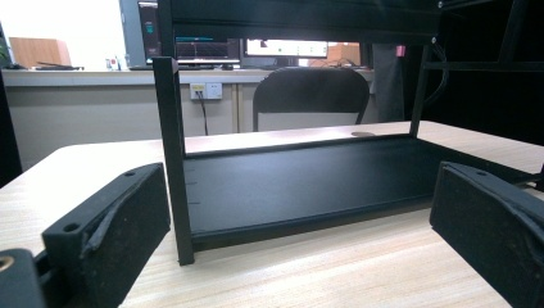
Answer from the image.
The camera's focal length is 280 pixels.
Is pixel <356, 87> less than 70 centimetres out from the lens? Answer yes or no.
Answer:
No.
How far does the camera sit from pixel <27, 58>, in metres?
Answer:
2.903 metres.
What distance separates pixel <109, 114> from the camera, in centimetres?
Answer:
142.5 centimetres.
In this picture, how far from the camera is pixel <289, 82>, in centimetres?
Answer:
105.4 centimetres.
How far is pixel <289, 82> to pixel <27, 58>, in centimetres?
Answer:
329.4 centimetres.
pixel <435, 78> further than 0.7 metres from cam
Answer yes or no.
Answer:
Yes.
